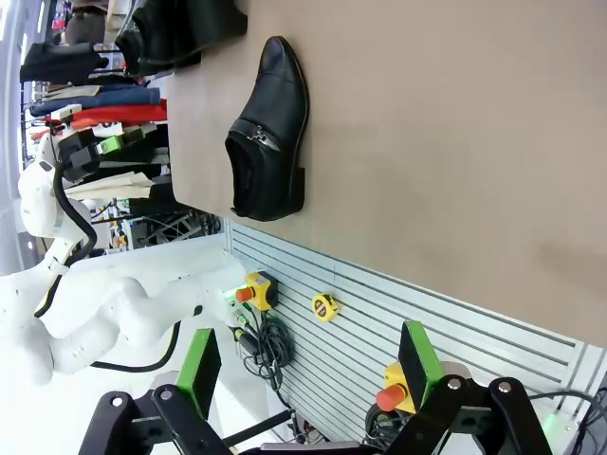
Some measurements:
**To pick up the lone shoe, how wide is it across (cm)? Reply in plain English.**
It measures about 10.3 cm.

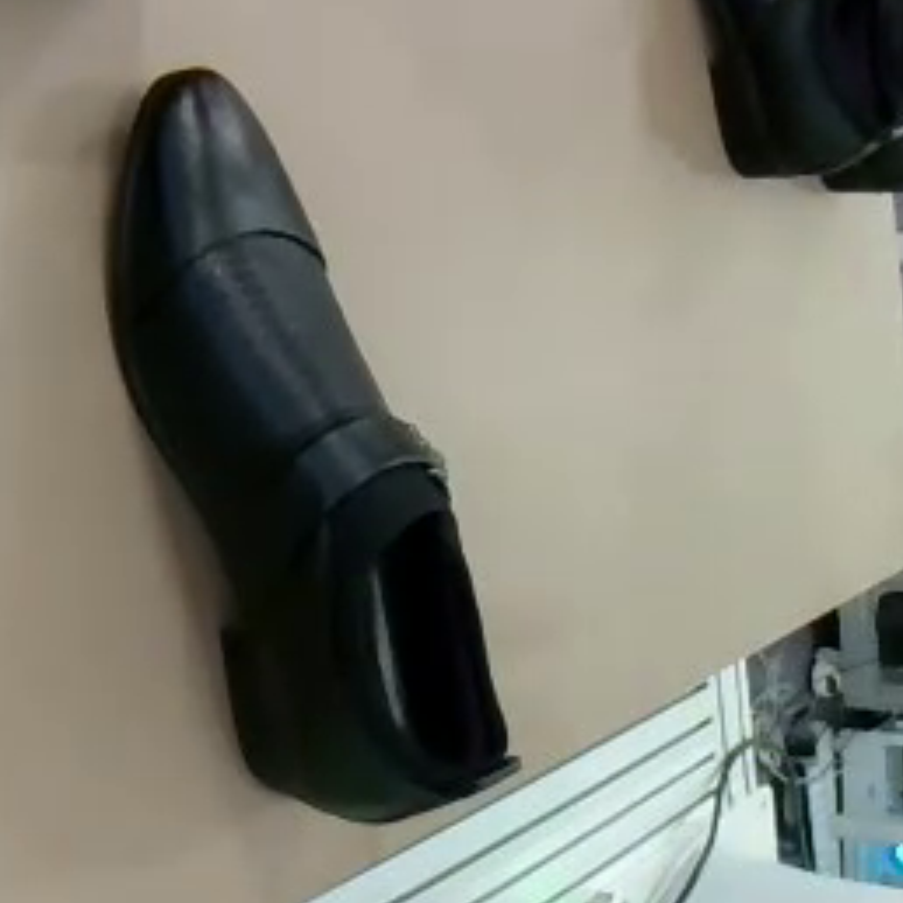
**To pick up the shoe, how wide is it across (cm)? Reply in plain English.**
It measures about 7.9 cm.

